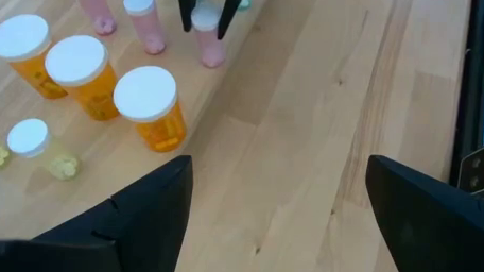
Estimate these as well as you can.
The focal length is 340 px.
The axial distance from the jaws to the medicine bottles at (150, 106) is 13.3 cm.
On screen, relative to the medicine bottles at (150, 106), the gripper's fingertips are lower.
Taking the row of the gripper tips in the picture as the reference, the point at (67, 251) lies below it.
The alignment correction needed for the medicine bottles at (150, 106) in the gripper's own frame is 7.8 cm left and 2.2 cm down.
